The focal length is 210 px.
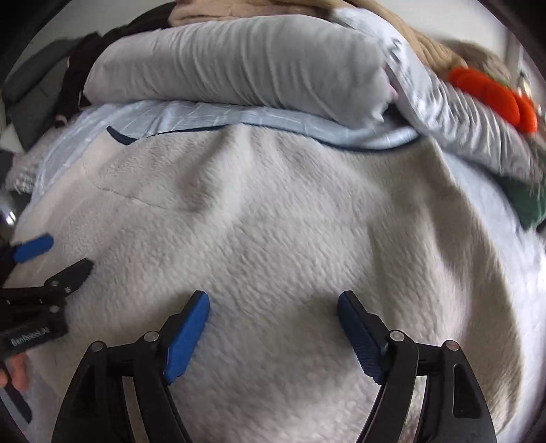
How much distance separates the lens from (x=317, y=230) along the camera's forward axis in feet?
0.495

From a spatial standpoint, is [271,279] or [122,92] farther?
[122,92]

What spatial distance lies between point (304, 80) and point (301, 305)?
28.6 cm

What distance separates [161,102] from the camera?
1.019ft

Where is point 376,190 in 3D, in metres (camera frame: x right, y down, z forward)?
(0.093, -0.043, 0.173)

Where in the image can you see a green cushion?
[526,201]

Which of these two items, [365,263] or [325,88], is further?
[325,88]

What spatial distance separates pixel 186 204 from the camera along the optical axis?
161 millimetres

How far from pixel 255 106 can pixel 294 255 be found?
277mm

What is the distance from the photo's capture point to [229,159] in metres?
0.183

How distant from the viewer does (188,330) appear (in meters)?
0.083

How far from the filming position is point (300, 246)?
0.466ft

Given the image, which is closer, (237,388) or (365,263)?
(237,388)

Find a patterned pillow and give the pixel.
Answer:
[454,115]

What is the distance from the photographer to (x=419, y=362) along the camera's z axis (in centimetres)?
5.7

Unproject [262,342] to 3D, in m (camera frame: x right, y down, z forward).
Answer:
(-0.006, 0.058, 0.107)

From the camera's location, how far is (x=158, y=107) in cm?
30.0

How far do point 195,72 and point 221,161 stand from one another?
244 mm

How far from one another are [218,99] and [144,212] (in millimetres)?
268
